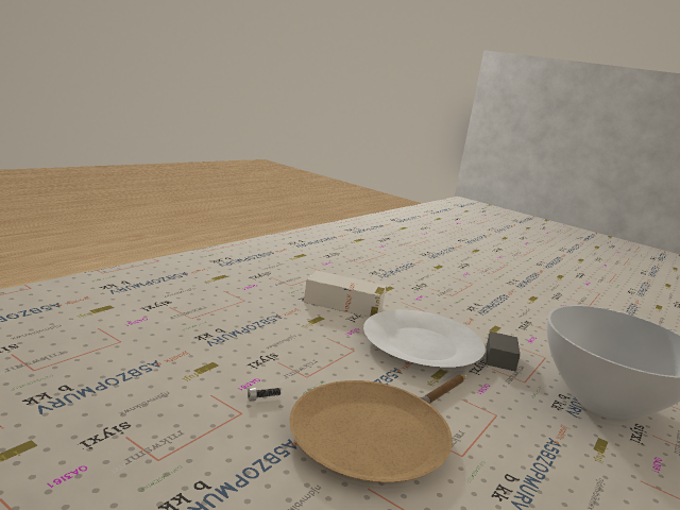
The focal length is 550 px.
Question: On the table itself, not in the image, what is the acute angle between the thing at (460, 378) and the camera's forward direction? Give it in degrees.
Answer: ~40 degrees

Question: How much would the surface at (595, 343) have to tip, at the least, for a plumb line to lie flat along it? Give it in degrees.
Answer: ~32 degrees

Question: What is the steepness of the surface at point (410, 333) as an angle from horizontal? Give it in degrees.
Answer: ~1 degree

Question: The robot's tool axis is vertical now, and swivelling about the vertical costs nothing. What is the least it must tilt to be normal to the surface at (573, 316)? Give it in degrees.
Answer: ~77 degrees

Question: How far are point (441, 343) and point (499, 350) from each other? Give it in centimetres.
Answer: ~7.9 centimeters

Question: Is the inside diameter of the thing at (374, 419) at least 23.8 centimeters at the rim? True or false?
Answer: false

